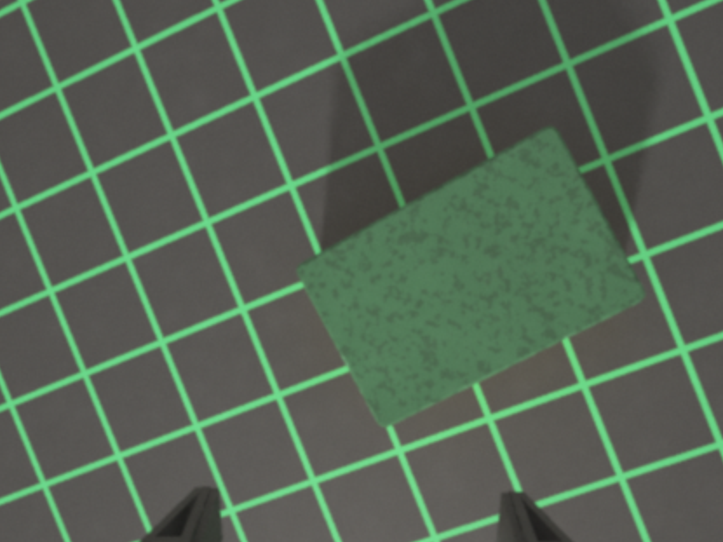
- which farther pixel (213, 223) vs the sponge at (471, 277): pixel (213, 223)
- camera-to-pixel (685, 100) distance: 23.1 cm
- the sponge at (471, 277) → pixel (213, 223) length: 10.6 cm
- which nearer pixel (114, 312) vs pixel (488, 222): pixel (488, 222)
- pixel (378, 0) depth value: 24.5 cm
